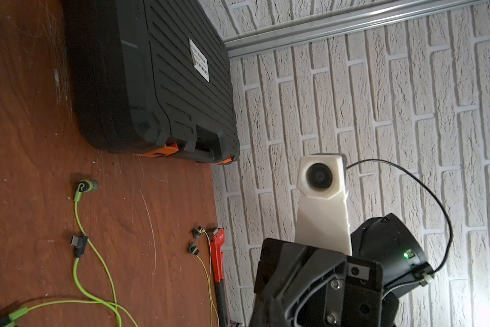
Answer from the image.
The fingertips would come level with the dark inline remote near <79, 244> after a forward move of 11 centimeters.
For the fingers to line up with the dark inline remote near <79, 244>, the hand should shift 19 centimeters to the left.
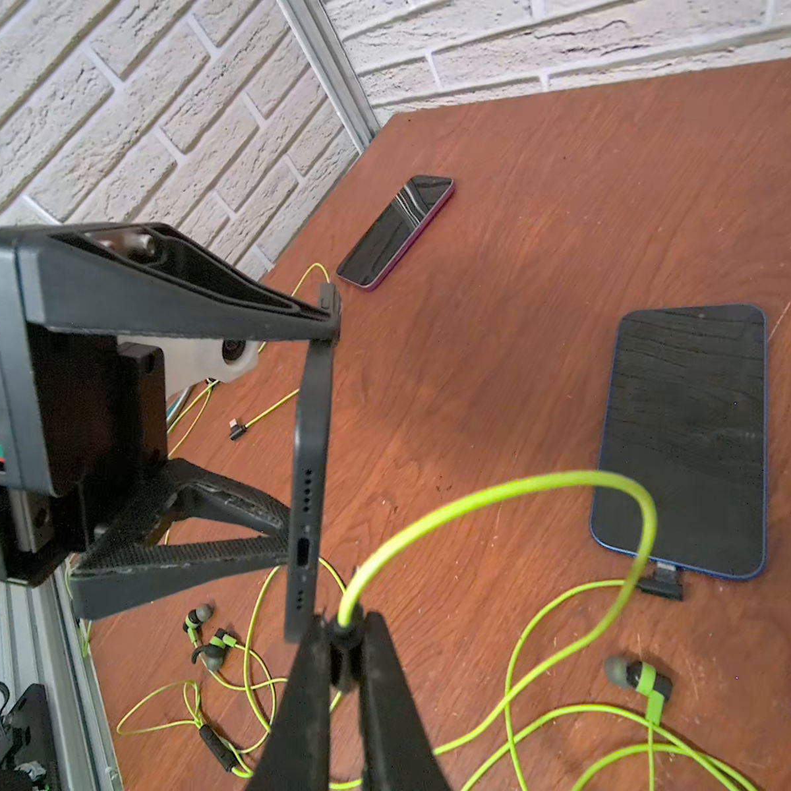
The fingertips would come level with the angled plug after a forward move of 9 centimeters.
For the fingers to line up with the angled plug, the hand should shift 15 centimeters to the right.
